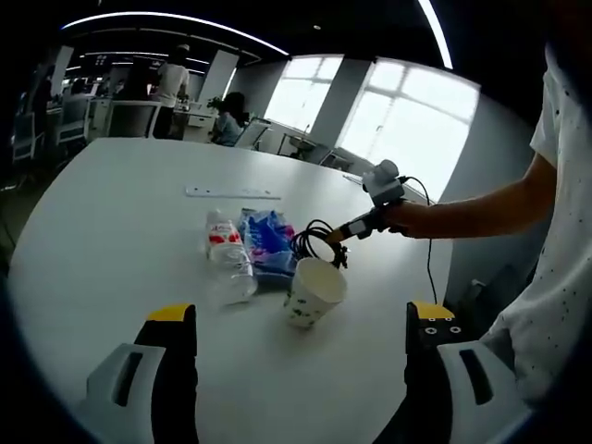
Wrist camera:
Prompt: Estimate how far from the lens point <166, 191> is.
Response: 39.1cm

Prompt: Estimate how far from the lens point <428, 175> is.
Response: 200.5cm

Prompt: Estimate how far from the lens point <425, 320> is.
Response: 7.7cm

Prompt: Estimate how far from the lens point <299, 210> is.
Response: 59.8cm

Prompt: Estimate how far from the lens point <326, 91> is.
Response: 302.2cm

